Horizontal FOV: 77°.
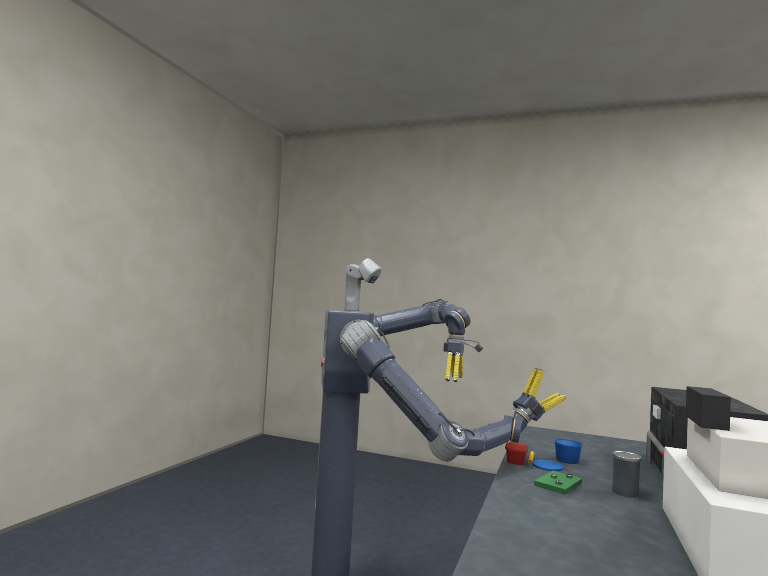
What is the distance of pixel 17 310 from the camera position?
9.178 feet

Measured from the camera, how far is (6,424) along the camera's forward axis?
9.076ft

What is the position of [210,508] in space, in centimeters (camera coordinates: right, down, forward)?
(-115.2, 146.4, 320.4)

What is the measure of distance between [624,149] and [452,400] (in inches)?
103.13

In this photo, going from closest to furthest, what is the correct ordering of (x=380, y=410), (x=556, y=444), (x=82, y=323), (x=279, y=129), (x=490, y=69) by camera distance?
(x=556, y=444)
(x=82, y=323)
(x=490, y=69)
(x=380, y=410)
(x=279, y=129)

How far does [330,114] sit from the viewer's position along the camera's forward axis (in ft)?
15.020

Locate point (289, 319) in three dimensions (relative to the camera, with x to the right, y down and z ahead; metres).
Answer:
(-0.992, 0.331, 5.063)

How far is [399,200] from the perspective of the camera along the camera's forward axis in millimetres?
4716

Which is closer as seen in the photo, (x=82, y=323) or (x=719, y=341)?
(x=82, y=323)

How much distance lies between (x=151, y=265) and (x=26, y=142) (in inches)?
45.31

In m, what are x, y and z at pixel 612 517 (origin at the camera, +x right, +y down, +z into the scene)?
(0.633, 0.635, 1.336)

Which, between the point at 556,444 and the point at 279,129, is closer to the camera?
the point at 556,444

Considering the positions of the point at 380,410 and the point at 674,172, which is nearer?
the point at 674,172

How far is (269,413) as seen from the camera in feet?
16.659

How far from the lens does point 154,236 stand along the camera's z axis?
12.156ft

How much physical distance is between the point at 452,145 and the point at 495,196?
65.5cm

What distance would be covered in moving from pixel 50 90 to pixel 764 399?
5.313 meters

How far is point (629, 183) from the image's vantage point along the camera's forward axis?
4.014m

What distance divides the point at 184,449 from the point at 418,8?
378.5 centimetres

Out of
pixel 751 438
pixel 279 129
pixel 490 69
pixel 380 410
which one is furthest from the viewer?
pixel 279 129

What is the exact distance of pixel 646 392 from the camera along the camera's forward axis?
3.876 m

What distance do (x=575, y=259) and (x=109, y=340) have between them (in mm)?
3685

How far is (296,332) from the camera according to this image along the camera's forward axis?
5.025 metres
